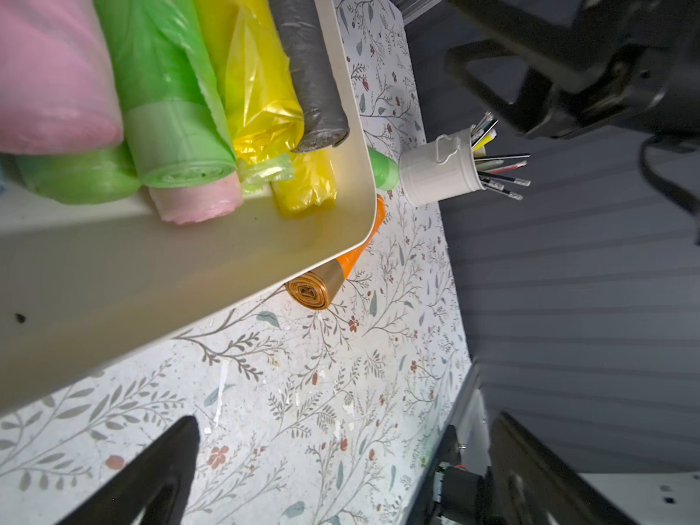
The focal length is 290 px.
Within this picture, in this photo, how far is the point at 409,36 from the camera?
61.5 centimetres

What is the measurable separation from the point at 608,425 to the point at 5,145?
33.57 inches

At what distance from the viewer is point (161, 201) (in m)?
0.166

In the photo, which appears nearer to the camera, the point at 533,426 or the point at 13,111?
the point at 13,111

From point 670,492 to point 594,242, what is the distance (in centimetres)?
36.1

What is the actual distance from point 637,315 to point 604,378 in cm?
13.0

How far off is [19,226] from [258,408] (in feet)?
0.582

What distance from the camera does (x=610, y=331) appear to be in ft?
1.791

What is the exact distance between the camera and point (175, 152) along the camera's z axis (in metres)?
0.125

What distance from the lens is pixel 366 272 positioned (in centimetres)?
37.3

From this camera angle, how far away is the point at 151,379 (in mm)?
174

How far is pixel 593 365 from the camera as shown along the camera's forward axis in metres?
0.573

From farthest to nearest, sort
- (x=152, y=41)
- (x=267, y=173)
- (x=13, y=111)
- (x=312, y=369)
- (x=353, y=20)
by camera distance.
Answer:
1. (x=353, y=20)
2. (x=312, y=369)
3. (x=267, y=173)
4. (x=152, y=41)
5. (x=13, y=111)

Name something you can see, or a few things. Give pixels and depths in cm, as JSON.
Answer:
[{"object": "grey roll", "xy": [313, 82], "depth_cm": 19.5}, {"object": "cream storage box", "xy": [104, 281], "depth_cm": 15.8}, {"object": "orange roll", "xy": [322, 286], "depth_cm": 24.3}]

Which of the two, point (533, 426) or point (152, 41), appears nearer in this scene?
point (152, 41)

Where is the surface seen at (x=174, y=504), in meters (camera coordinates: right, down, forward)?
(-0.049, 0.063, 0.080)

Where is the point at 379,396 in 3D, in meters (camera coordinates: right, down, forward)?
(0.036, 0.155, 0.365)

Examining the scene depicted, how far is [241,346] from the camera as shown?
225 millimetres
